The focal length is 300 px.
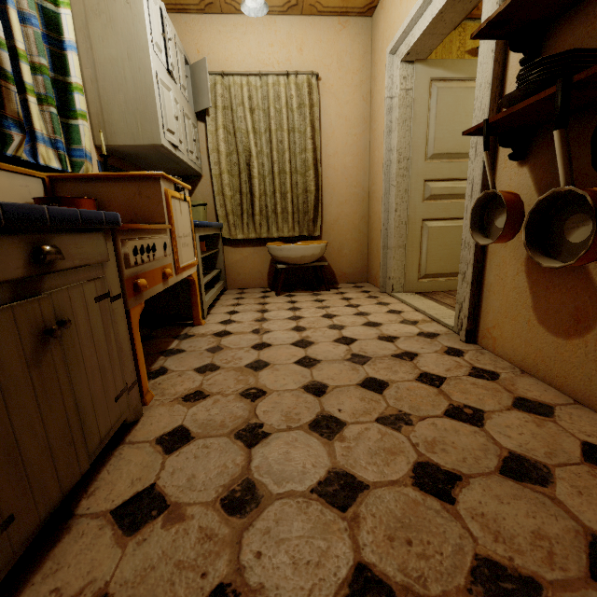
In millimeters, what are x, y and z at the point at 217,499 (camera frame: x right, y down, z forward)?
(-228, 567, 842)

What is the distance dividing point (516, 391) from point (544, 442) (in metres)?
0.34

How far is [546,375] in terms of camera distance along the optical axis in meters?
1.37

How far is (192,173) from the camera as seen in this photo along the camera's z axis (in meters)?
3.33

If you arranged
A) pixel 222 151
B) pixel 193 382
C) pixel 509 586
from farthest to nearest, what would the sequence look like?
1. pixel 222 151
2. pixel 193 382
3. pixel 509 586

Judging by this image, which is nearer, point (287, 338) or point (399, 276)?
point (287, 338)

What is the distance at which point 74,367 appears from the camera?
83cm

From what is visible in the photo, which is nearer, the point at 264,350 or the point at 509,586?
the point at 509,586

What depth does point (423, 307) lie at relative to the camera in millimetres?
2551

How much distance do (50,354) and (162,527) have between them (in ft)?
1.71

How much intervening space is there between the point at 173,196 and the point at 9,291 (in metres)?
1.31

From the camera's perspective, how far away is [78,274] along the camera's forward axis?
34.9 inches

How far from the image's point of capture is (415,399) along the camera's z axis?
4.20ft

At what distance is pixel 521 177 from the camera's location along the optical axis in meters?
1.44

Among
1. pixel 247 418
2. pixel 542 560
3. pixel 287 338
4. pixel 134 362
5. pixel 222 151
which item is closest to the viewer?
pixel 542 560

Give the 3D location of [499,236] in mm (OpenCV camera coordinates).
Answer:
(874, -270, 1298)

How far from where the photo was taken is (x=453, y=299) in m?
2.87

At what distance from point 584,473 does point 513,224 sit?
3.01 feet

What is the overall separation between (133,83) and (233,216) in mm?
1592

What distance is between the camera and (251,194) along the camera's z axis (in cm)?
342

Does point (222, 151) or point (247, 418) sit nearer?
point (247, 418)

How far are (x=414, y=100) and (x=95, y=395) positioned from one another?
3.19 meters

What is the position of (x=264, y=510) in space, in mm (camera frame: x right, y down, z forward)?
(-92, 571, 804)
